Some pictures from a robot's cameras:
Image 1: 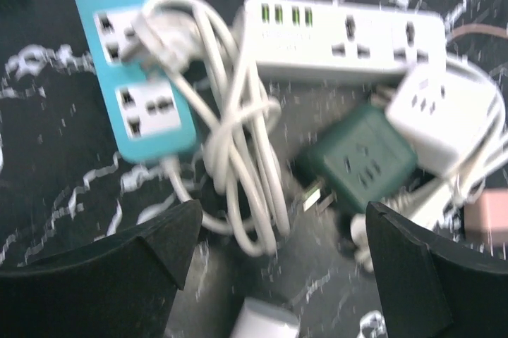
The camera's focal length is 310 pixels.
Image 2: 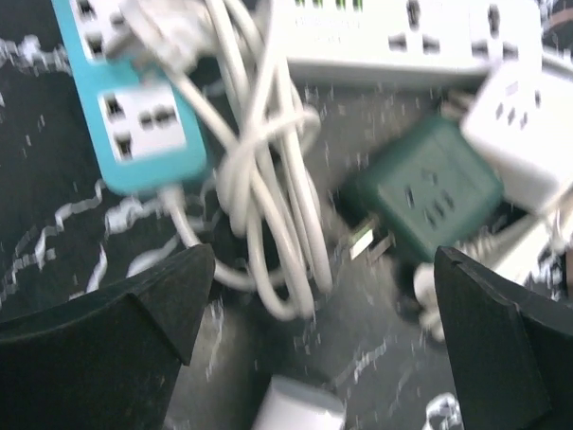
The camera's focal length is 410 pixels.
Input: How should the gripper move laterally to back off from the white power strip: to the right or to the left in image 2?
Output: Left
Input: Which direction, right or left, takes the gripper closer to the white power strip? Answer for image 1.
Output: Right
